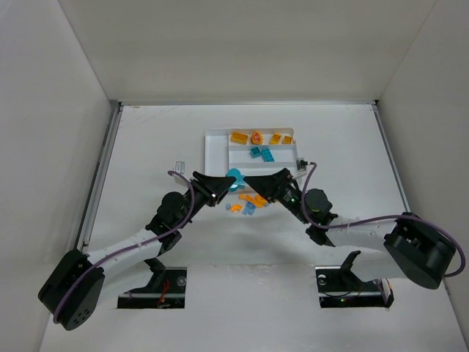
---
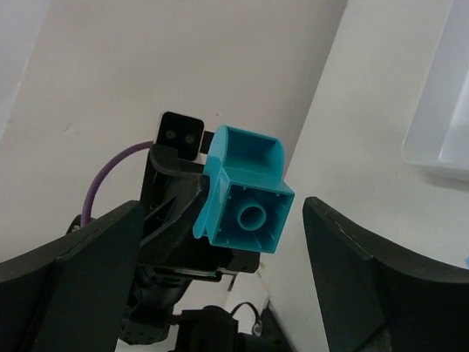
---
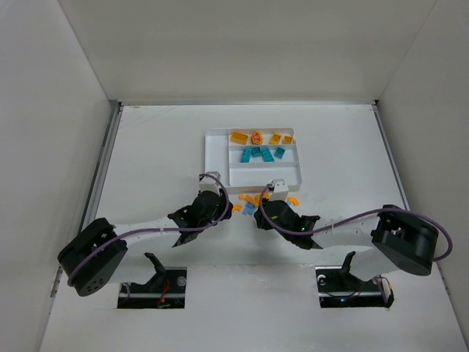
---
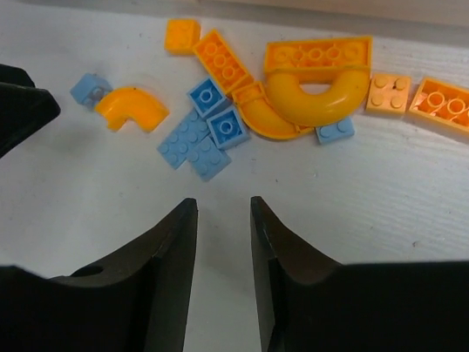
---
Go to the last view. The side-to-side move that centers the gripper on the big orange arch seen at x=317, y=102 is 4.2 centimeters to the right.
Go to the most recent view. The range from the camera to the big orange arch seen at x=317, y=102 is 15.4 centimeters.
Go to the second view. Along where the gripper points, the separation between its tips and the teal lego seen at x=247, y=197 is 0.8 centimeters.
